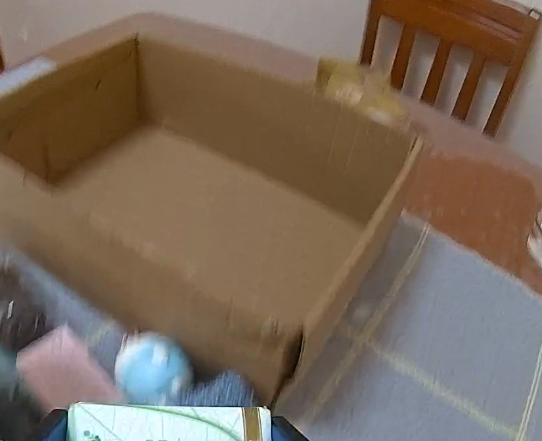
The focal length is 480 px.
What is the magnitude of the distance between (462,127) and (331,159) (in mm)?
319

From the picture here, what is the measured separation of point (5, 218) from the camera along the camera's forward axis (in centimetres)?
30.7

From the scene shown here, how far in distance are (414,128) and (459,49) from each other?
1.843 feet

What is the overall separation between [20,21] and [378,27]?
143.5 cm

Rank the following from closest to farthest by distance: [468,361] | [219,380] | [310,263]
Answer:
1. [219,380]
2. [468,361]
3. [310,263]

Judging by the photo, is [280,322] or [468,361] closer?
[280,322]

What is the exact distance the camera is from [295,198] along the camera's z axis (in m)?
0.437

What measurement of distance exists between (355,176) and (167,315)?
0.695 feet

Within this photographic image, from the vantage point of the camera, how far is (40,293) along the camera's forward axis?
31.9 cm

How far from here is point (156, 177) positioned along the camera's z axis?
43.1 cm

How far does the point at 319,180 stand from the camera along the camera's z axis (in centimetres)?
42.3

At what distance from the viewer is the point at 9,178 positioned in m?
0.267

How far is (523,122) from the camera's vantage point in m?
1.036

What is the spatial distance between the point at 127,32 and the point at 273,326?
2.032ft

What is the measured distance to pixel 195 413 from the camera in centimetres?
12.0

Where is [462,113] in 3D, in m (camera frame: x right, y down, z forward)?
(0.456, -0.262, 1.077)

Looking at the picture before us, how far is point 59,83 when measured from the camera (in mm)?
375

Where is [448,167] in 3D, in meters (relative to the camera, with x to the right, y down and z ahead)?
(0.206, -0.066, 0.538)

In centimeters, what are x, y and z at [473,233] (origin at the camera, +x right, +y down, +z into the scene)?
(20.2, 0.6, 45.7)

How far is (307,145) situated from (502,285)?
0.213 m

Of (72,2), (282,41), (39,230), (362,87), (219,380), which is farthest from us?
(72,2)

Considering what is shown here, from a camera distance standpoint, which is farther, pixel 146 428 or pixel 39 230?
pixel 39 230
